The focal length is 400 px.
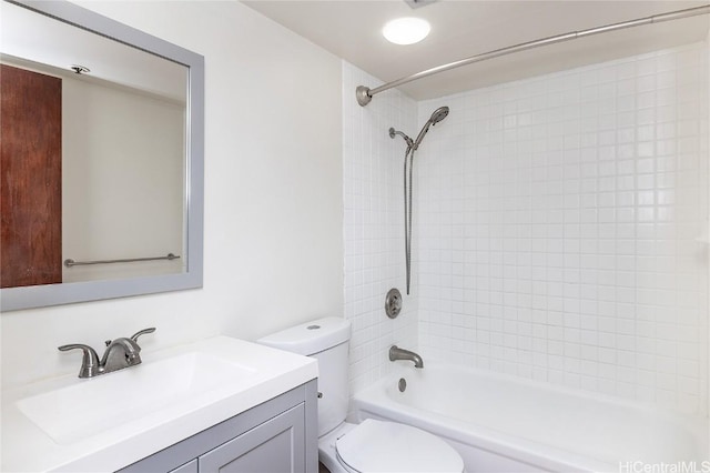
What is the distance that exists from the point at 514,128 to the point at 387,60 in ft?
2.94

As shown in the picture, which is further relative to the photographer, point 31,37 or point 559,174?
point 559,174

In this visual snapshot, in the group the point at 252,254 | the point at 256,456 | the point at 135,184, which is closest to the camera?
the point at 256,456

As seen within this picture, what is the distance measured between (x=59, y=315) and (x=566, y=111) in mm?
2485

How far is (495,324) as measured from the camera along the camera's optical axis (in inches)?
97.5

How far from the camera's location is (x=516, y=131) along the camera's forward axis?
94.4 inches

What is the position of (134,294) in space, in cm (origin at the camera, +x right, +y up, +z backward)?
(-67, -18, -121)

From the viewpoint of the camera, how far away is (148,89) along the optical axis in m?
1.29

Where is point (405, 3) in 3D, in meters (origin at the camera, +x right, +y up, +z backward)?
(0.20, 0.91, -1.55)

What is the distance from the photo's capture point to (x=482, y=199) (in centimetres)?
253

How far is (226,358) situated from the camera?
3.99 ft

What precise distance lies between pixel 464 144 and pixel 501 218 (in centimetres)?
54

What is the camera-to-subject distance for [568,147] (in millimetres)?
2230

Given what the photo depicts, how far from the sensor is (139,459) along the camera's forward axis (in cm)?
76

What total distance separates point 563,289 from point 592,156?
0.76 meters

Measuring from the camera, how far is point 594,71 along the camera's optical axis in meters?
2.15

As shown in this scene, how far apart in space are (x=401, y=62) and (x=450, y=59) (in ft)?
0.88

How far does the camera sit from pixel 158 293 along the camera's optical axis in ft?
4.18

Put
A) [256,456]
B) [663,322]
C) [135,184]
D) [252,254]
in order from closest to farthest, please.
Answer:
[256,456]
[135,184]
[252,254]
[663,322]

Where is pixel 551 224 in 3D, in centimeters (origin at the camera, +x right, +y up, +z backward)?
(114, 7, -229)

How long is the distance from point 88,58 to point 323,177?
104 centimetres

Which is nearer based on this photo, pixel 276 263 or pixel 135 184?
pixel 135 184

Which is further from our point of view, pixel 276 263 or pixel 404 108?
pixel 404 108
